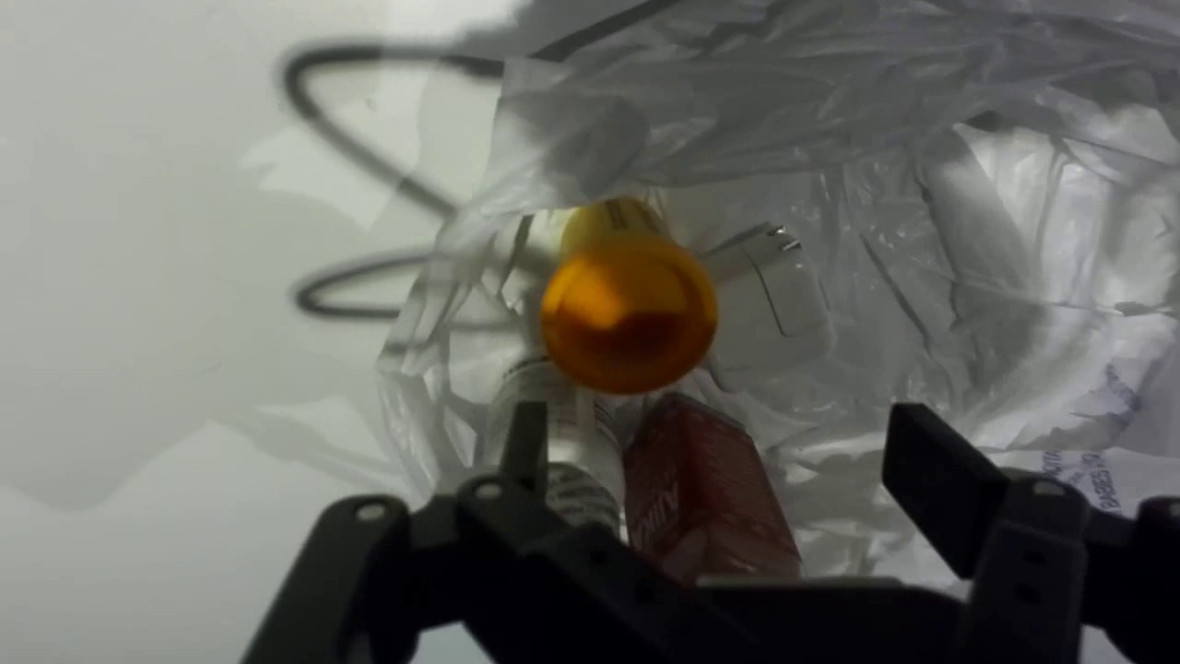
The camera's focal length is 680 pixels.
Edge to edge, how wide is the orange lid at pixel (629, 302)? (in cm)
Around 4.9 cm.
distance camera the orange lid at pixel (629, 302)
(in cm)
Around 19.2 cm.
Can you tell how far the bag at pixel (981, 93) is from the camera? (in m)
Around 0.173 m.
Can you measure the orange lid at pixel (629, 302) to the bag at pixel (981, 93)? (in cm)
Around 10.5 cm.
